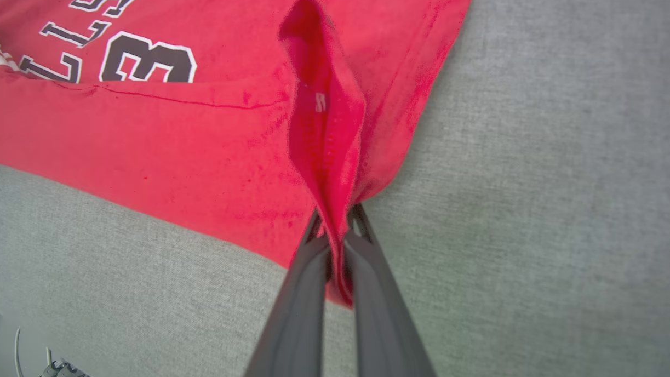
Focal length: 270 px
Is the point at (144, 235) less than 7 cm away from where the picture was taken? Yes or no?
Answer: No.
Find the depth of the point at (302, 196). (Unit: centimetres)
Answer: 13.4 cm.
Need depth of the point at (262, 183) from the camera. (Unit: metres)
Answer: 0.142 m.
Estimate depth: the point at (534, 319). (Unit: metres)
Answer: 0.110 m.
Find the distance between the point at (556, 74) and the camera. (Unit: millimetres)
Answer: 116 mm.
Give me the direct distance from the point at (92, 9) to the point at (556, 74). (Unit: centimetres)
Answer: 30.6 cm.
